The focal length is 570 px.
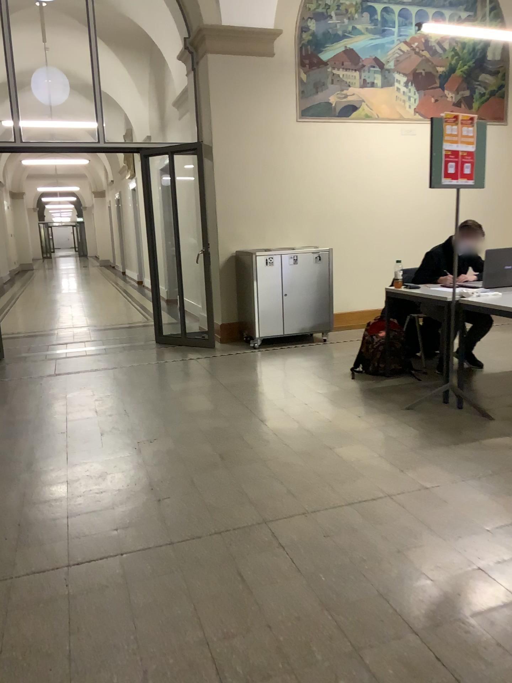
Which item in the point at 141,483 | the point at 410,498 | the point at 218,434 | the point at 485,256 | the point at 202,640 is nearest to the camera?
the point at 202,640

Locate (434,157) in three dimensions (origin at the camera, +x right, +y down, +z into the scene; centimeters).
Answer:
(110, -108, 345)

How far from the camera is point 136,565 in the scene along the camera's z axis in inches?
83.5

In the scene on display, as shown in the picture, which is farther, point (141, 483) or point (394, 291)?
point (394, 291)

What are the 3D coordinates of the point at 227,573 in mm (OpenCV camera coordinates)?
(-102, 868, 2051)

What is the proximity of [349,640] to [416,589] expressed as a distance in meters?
0.34

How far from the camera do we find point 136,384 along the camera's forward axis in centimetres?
460

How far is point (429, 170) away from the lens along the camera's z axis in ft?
11.4

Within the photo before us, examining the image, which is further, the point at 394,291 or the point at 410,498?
the point at 394,291

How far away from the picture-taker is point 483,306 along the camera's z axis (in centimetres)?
361

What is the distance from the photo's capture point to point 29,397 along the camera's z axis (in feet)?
14.4

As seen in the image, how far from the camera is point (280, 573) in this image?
2.04 meters

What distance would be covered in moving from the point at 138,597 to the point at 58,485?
42.7 inches

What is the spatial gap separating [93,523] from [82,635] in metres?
0.71

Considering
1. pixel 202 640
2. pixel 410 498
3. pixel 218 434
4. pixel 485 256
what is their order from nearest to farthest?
pixel 202 640
pixel 410 498
pixel 218 434
pixel 485 256

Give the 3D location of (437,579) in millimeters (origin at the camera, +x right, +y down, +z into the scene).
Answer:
(630, 845, 1953)

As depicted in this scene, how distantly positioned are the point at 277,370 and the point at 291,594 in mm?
3037

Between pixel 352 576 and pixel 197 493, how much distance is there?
3.04 feet

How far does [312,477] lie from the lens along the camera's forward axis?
2.80m

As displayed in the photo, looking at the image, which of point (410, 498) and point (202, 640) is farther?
point (410, 498)

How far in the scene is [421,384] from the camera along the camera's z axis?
429 centimetres

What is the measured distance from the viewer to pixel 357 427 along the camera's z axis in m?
3.47

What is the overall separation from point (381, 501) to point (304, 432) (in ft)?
3.12
